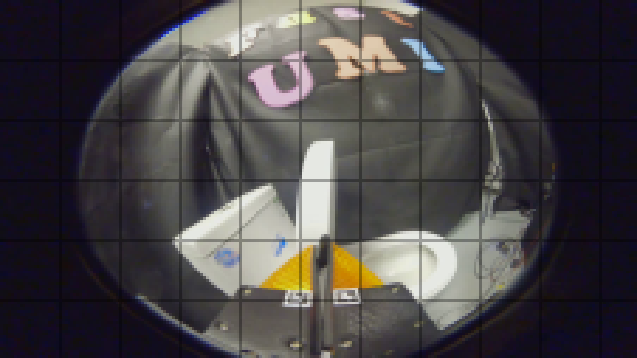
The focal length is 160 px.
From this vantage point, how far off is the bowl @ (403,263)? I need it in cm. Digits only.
39.7
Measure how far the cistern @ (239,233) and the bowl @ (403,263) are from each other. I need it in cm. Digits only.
45.4
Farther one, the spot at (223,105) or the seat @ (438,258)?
spot at (223,105)
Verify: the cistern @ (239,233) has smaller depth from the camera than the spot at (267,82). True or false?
True
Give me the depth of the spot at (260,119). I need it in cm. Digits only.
63.0
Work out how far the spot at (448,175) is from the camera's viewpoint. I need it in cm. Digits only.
61.4
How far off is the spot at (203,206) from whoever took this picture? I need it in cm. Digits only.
44.8
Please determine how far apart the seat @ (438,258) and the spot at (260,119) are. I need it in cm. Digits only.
86.4
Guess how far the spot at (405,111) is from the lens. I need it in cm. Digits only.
56.2
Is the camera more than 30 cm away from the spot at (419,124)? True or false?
True
